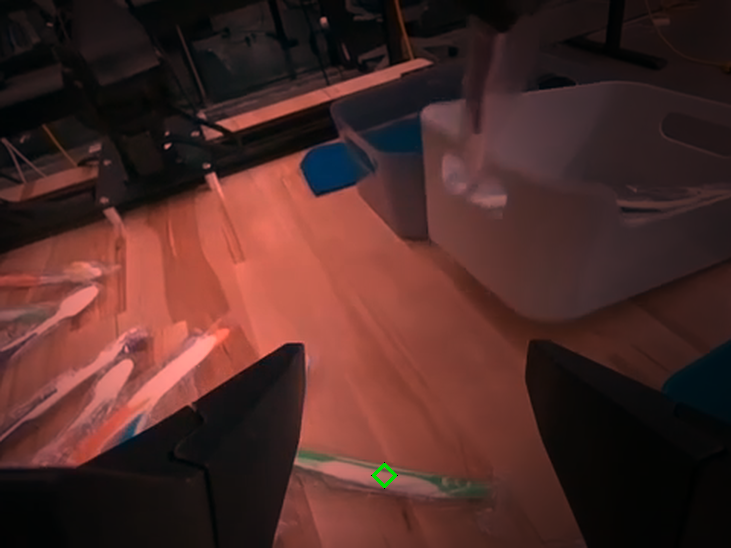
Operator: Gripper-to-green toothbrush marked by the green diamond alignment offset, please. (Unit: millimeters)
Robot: left by 8, down by 118
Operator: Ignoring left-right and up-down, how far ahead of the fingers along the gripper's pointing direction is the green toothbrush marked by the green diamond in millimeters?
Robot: 91
